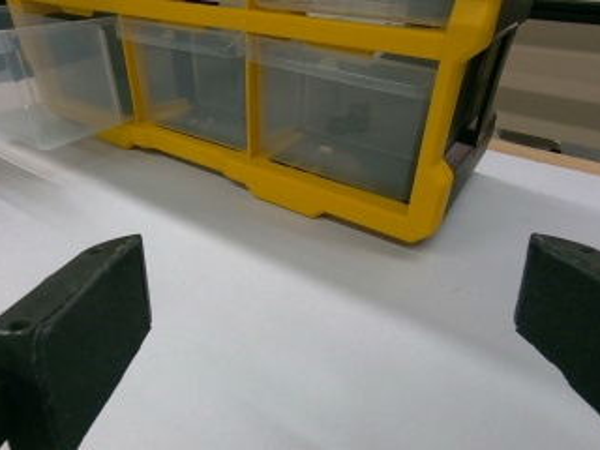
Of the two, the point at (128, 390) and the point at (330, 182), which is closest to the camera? the point at (128, 390)
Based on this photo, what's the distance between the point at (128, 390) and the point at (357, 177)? ~171 mm
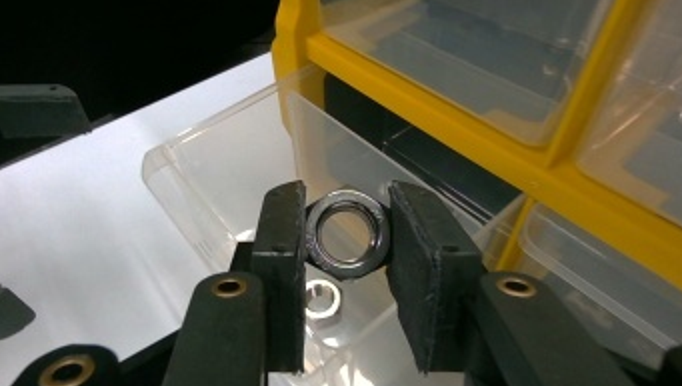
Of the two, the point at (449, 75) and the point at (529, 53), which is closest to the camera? the point at (529, 53)
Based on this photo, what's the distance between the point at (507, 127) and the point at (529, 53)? ~26 mm
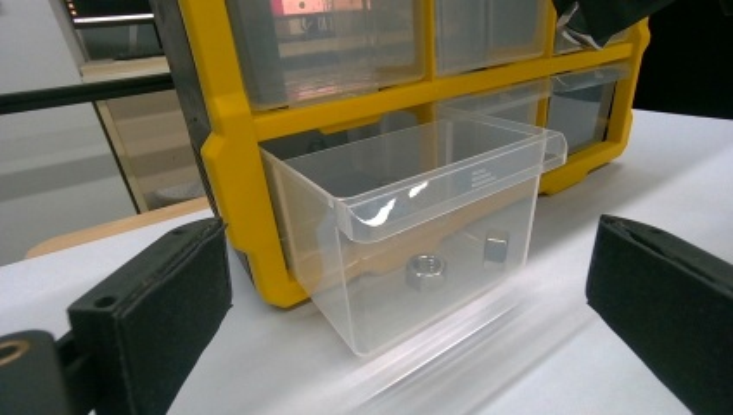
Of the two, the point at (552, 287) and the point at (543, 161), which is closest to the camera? the point at (543, 161)
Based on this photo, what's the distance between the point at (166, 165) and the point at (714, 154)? ~1359 mm
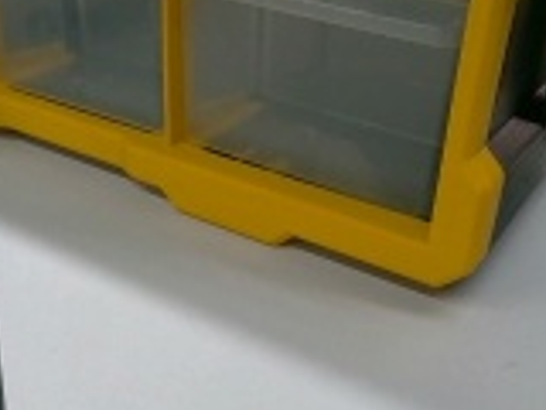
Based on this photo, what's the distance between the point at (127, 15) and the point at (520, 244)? ~186 mm
